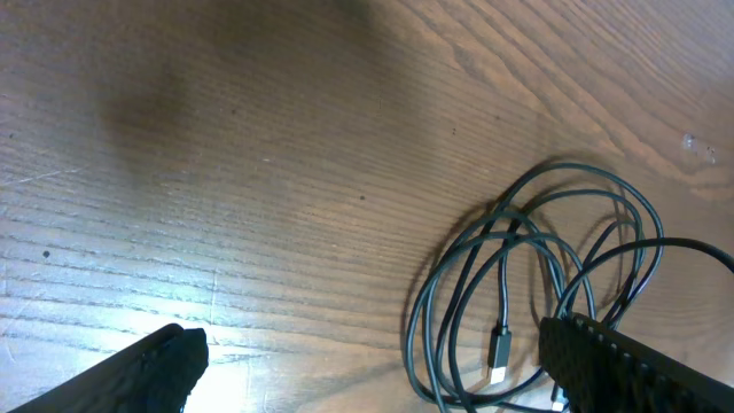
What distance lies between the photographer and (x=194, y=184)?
165mm

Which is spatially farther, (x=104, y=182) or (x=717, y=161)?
(x=717, y=161)

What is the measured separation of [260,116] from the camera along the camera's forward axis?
17.5 centimetres

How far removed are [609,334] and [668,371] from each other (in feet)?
0.048

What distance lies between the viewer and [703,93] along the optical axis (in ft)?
1.250

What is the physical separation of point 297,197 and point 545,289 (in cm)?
22.1

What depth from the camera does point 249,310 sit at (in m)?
0.185

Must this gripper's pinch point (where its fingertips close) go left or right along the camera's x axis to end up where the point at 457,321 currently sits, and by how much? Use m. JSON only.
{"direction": "right", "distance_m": 0.056}

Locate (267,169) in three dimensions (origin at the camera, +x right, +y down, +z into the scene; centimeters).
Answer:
(-4.9, -1.8, 18.0)

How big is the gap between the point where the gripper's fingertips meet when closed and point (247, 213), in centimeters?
10.6

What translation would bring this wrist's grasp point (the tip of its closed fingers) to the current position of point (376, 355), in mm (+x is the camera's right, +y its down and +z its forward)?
(5, 57, 132)

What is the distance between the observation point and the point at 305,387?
0.207 meters

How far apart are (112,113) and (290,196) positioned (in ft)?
0.267

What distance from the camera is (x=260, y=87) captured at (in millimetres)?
173

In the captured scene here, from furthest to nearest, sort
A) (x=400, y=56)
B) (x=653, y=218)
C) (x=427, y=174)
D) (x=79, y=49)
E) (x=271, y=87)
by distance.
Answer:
(x=653, y=218) → (x=427, y=174) → (x=400, y=56) → (x=271, y=87) → (x=79, y=49)

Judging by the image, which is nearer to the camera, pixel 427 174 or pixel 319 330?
pixel 319 330

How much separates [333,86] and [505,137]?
0.422 ft

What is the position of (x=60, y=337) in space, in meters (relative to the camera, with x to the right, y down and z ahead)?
(-0.126, 0.053, 0.149)

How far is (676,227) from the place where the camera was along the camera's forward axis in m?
0.394

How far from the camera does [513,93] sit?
25.1 cm

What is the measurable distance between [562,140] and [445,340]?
0.173 meters

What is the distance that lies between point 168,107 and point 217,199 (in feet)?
0.144

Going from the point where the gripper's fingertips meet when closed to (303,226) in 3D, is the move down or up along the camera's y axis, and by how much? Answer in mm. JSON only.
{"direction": "up", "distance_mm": 24}

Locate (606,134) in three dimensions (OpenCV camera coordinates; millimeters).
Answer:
(198, -60, 309)

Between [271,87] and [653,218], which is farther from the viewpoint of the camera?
[653,218]

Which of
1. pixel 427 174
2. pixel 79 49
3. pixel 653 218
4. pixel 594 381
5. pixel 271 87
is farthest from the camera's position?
pixel 653 218

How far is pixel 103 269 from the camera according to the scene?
0.153 m
